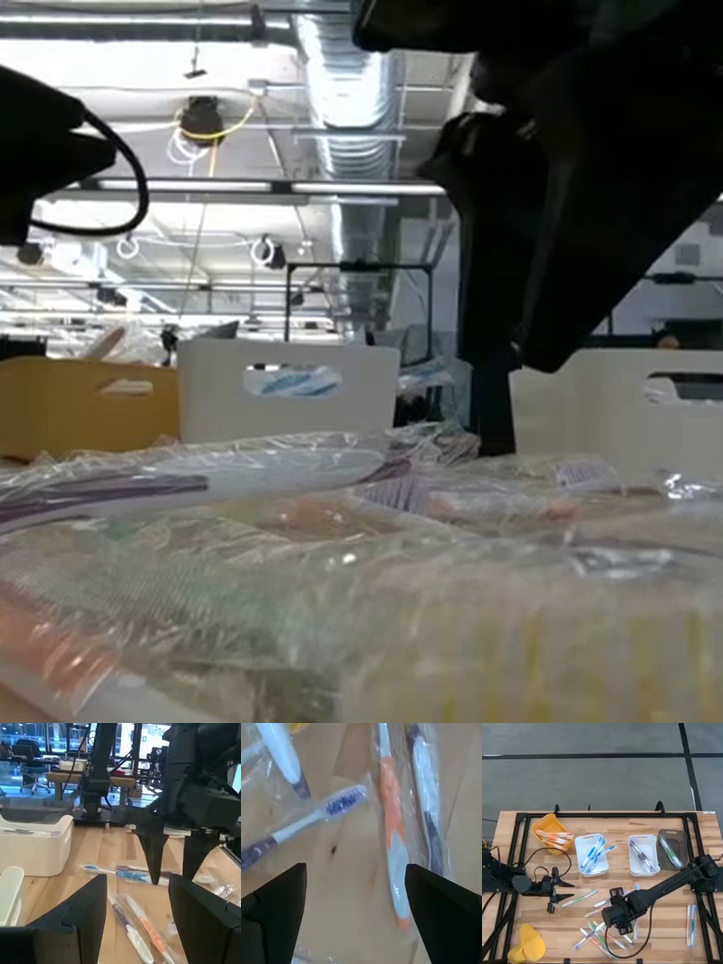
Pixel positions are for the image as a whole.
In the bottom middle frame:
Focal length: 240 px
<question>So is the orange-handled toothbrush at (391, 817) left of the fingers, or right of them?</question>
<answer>Hmm, right.</answer>
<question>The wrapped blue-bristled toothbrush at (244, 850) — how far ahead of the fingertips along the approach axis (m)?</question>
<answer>Approx. 0.044 m.</answer>
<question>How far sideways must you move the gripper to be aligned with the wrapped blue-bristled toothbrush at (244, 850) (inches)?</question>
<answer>My estimate is 2.7 in to the left.</answer>
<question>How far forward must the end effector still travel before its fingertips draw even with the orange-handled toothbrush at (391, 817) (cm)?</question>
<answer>That'd be 6.3 cm.</answer>
